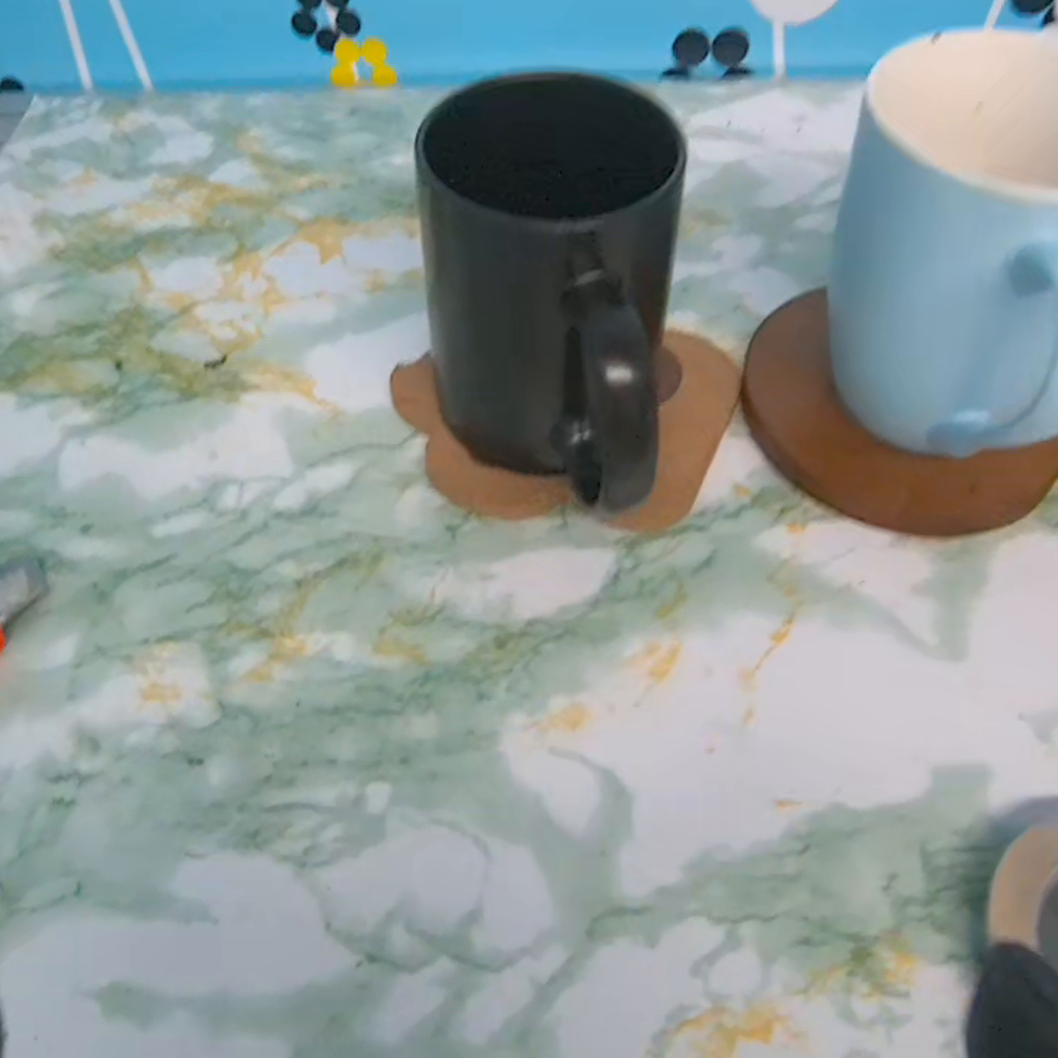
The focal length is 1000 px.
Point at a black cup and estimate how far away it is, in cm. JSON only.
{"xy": [547, 156], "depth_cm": 33.5}
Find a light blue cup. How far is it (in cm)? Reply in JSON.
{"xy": [1023, 143], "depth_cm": 31.5}
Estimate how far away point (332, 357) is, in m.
0.394
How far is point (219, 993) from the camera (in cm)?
24.4
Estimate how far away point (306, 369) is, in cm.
39.1
